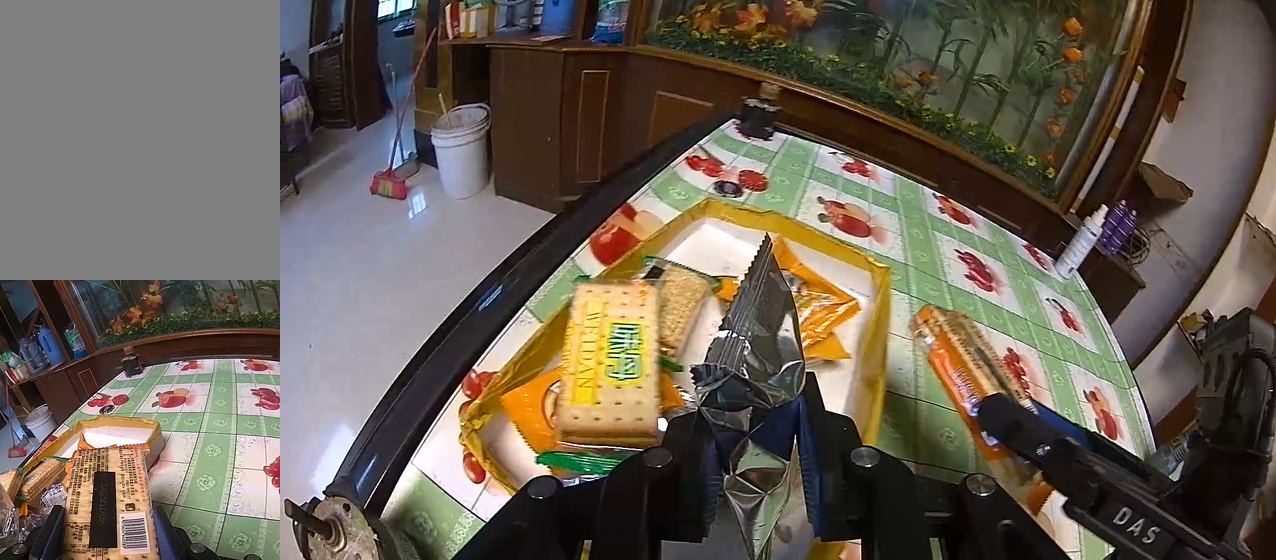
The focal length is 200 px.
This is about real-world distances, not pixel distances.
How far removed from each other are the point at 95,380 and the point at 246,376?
1282mm

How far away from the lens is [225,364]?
1.716 feet

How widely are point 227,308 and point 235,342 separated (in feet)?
0.722

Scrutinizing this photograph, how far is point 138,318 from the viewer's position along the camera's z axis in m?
1.229

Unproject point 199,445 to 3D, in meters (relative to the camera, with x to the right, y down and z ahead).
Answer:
(0.089, 0.035, 0.288)

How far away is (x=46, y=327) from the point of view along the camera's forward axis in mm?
1455

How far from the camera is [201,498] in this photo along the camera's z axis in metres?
0.210

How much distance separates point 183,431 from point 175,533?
0.250m

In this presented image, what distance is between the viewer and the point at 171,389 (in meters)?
0.472

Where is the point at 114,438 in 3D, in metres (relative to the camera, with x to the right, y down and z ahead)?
(-0.046, 0.032, 0.356)

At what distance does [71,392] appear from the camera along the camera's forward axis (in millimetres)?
1536

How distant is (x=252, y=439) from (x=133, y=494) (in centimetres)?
22.8

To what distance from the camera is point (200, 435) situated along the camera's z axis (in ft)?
1.000

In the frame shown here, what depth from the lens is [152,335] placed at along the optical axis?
4.133 feet

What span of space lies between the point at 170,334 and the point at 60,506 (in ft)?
4.149

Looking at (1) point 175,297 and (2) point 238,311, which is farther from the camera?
(1) point 175,297

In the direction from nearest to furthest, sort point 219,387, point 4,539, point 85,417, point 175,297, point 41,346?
point 4,539 < point 219,387 < point 85,417 < point 175,297 < point 41,346

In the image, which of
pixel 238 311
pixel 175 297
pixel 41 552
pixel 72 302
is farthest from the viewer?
pixel 72 302

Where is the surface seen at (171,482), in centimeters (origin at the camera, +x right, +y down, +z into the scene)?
(4.1, 7.7, 24.3)

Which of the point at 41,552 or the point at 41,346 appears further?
the point at 41,346

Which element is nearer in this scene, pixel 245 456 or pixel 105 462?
pixel 105 462

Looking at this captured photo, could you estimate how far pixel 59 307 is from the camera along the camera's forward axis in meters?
1.398

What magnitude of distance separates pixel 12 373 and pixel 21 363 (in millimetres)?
171
